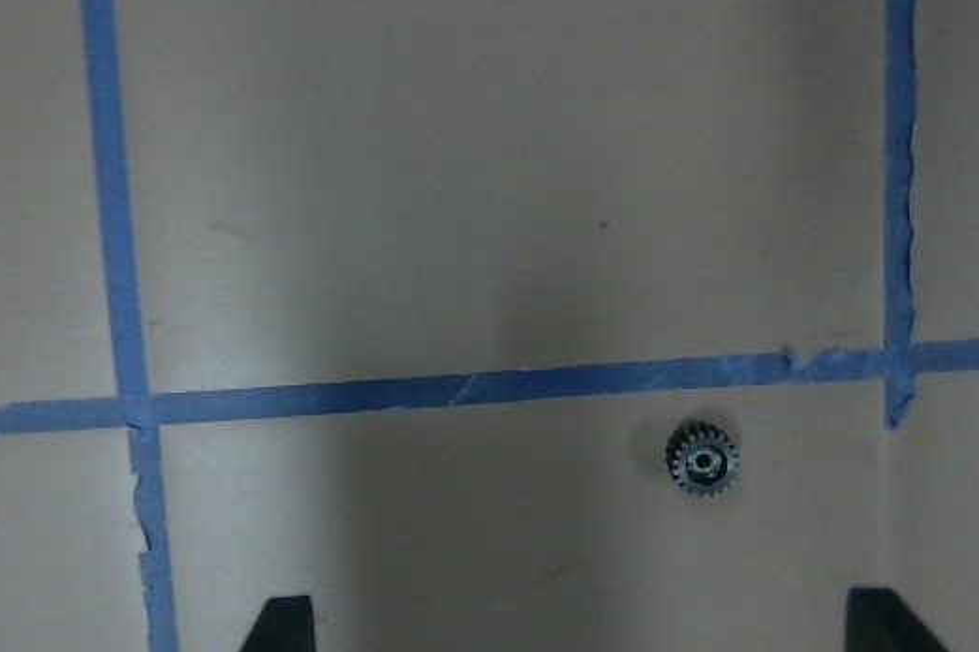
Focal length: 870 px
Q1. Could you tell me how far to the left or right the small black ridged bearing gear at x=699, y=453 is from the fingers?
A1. 4.5 cm right

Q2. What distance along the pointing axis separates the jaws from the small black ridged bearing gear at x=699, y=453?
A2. 9.9 cm

